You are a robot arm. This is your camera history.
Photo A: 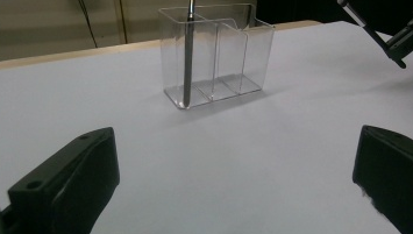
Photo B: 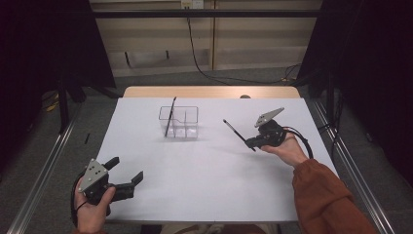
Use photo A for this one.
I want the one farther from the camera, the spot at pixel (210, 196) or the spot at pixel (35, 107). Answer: The spot at pixel (35, 107).
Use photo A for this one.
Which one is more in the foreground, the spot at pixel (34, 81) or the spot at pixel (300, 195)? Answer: The spot at pixel (300, 195).
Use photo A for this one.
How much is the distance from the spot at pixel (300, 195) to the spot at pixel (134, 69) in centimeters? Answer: 29.2cm.
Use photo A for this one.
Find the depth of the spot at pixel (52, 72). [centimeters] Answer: 36.1cm.
